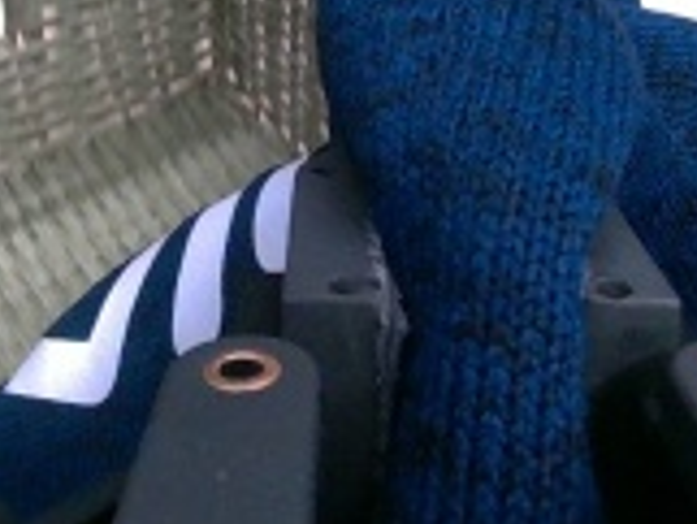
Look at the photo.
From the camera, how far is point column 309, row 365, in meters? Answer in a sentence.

The estimated depth of point column 309, row 365 from the camera is 0.075 meters.

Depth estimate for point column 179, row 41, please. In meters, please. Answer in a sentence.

Point column 179, row 41 is at a depth of 0.404 meters.

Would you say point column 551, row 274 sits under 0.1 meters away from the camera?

yes

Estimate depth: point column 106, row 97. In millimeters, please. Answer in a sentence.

Point column 106, row 97 has a depth from the camera of 403 millimeters.

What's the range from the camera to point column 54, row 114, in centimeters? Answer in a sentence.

The estimated depth of point column 54, row 114 from the camera is 39.1 centimeters.

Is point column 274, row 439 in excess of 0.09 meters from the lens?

no

